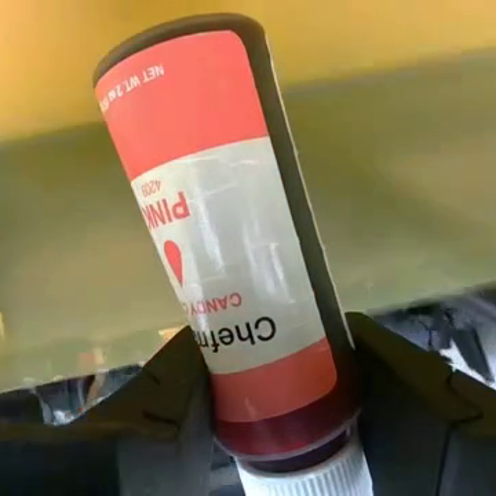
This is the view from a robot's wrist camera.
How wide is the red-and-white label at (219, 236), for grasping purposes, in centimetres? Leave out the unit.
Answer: 2.3
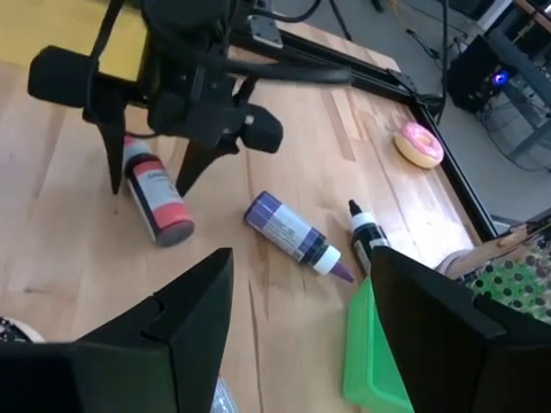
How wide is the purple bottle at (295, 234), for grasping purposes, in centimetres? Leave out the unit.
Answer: 3.3
